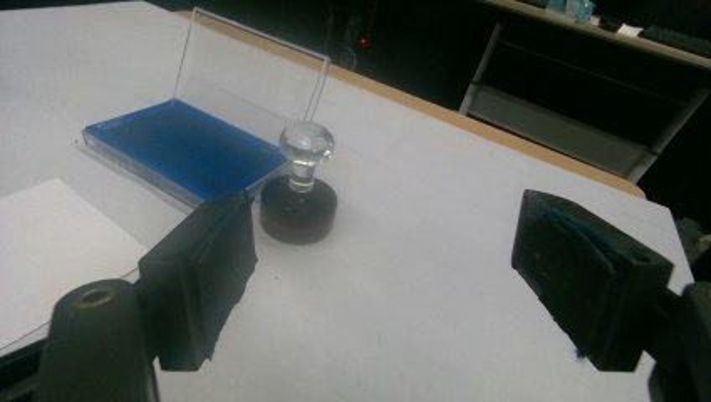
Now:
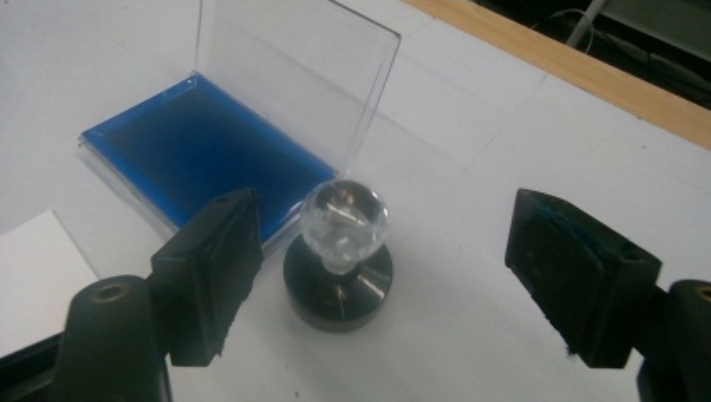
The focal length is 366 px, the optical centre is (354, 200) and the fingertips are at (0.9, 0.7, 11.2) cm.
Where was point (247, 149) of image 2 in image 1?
[222, 142]
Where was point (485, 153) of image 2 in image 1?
[392, 155]
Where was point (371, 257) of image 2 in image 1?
[321, 185]
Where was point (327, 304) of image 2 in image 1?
[293, 210]
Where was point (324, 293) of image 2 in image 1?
[290, 203]
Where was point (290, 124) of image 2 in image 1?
[252, 131]
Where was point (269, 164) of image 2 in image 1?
[241, 151]
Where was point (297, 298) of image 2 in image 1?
[269, 213]
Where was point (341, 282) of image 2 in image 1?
[302, 196]
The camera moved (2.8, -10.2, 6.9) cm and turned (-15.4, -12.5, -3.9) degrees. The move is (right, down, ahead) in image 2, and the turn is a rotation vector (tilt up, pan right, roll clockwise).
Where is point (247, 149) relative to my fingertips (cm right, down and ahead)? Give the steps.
Same point in image 1: (222, 142)
Lens distortion: small
Without the rotation = (222, 142) rotated by (15.4, 12.5, 3.9) degrees = (308, 33)
Disparity in y = 33 - 149 = -116 px
Pixels from centre = 33 - 200 = -167 px
Depth = (focal length * move down - pixels from centre * move ahead) / disparity = (366 * (-10.2) - (-167) * 6.9) / (-116) = (-3733.2 - (-1152.3)) / (-116) = -2580.9 / (-116) = 22.2 cm
Right of the camera = (x - centre x) * depth / focal length = (247 - 354) * 22.2 / 366 = -6.5 cm
Down from the camera = (y - centre y) * depth / focal length = (149 - 200) * 22.2 / 366 = -3.1 cm
From the fingertips = (right, down, depth) - fingertips = (-6.5, -3.1, 22.2) - (0.9, 0.7, 11.2) = (-7.4, -3.8, 11.0) cm
Between the fingers? no
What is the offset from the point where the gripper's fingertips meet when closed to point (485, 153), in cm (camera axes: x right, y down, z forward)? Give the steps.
Same point in image 1: (392, 155)
Lens distortion: small
Without the rotation = (392, 155) rotated by (15.4, 12.5, 3.9) degrees = (490, 50)
Disparity in y = 50 - 153 = -103 px
Pixels from centre = 50 - 200 = -150 px
Depth = (focal length * move down - pixels from centre * move ahead) / disparity = (366 * (-10.2) - (-150) * 6.9) / (-103) = (-3733.2 - (-1035)) / (-103) = -2698.2 / (-103) = 26.2 cm
Right of the camera = (x - centre x) * depth / focal length = (485 - 354) * 26.2 / 366 = 9.4 cm
Down from the camera = (y - centre y) * depth / focal length = (153 - 200) * 26.2 / 366 = -3.4 cm
From the fingertips = (right, down, depth) - fingertips = (9.4, -3.4, 26.2) - (0.9, 0.7, 11.2) = (8.5, -4.1, 15.0) cm
Between the fingers? no
